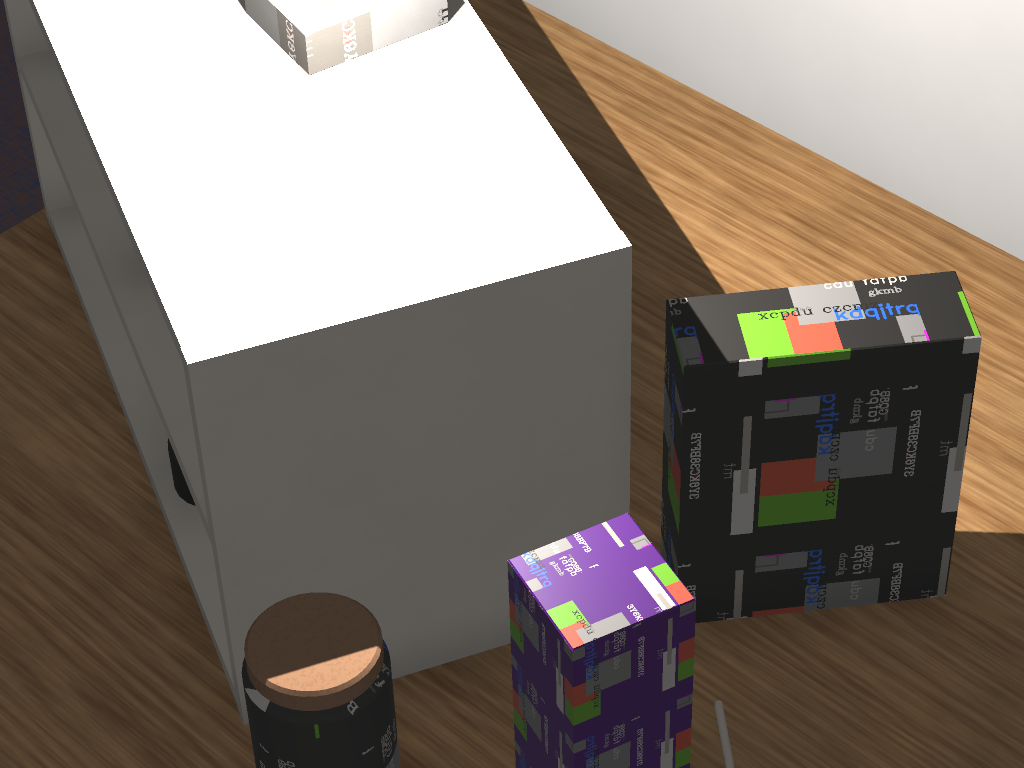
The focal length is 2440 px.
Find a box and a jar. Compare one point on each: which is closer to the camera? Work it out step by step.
Box: pixel (816, 443), depth ≈ 135.5 cm
Jar: pixel (319, 686), depth ≈ 122.6 cm
Depths: 122.6 < 135.5
Closer to the camera: jar
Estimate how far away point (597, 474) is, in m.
1.371
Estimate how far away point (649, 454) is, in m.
1.551
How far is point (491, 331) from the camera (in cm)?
127.0
